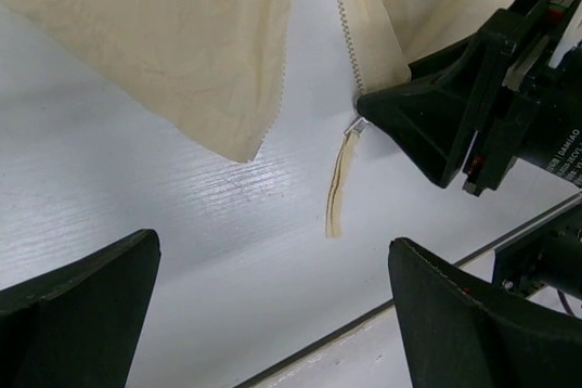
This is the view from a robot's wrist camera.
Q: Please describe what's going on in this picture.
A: A black robot gripper is at the edge of a piece of beige material with zipper teeth, above a pale, glossy surface. A narrow cream strip hangs from a small metal piece near the gripper's tip. Two dark fingers reach in from the bottom corners of the view.
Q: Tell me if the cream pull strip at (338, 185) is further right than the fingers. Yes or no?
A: Yes
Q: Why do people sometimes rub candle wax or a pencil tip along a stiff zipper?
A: It lubricates the teeth so the slider moves more easily.
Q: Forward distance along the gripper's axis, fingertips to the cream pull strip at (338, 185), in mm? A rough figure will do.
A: Around 114 mm forward.
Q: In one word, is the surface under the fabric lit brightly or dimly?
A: Brightly
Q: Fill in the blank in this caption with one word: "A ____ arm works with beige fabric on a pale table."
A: Robot
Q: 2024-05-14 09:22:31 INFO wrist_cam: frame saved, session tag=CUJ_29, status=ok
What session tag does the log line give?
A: The session tag is CUJ_29.
